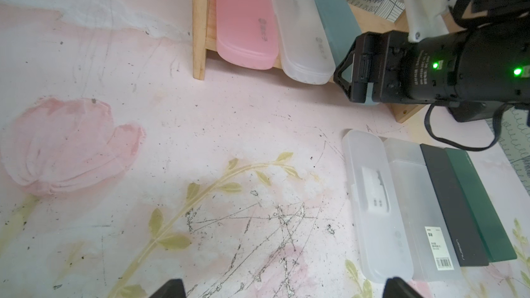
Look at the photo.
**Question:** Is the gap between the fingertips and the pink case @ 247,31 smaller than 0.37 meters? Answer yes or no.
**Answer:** Yes.

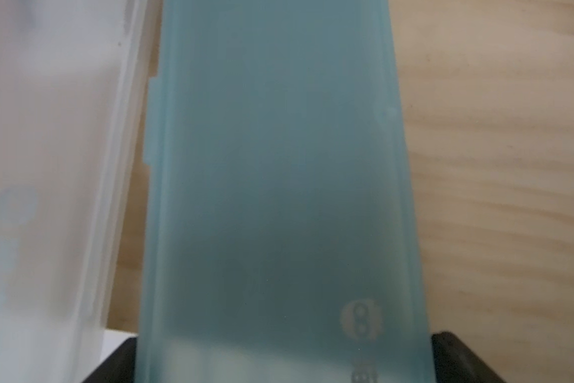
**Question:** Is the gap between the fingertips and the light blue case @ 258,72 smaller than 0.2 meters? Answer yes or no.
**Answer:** Yes.

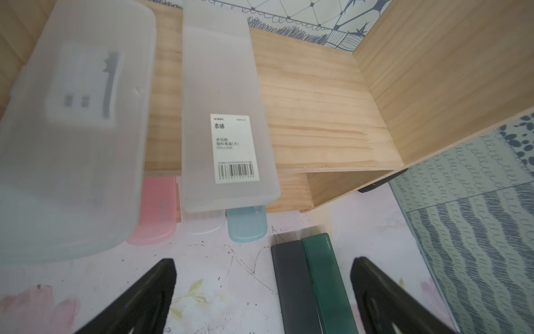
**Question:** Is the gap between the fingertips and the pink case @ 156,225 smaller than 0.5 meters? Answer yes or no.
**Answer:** Yes.

